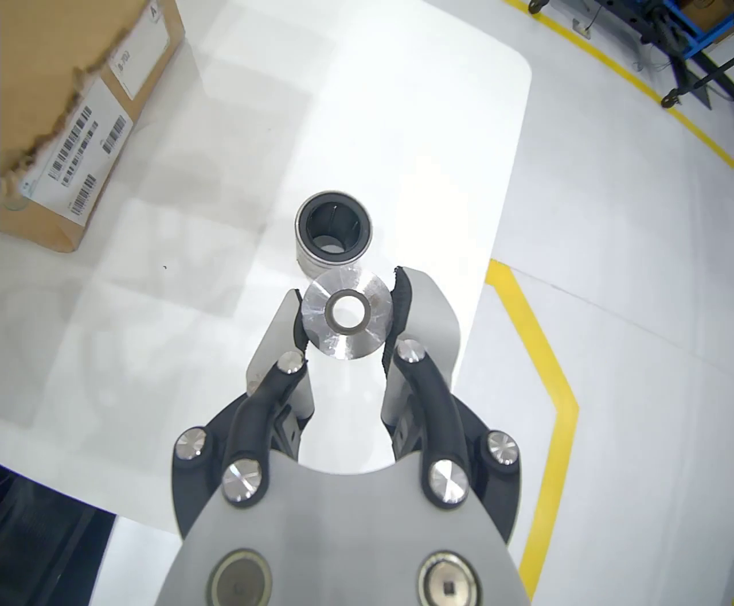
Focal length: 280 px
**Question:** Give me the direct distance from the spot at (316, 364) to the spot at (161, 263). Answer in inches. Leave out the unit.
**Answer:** 6.0

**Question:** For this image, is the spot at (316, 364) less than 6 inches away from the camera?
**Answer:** No.

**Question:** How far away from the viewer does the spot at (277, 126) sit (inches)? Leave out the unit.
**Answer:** 10.0

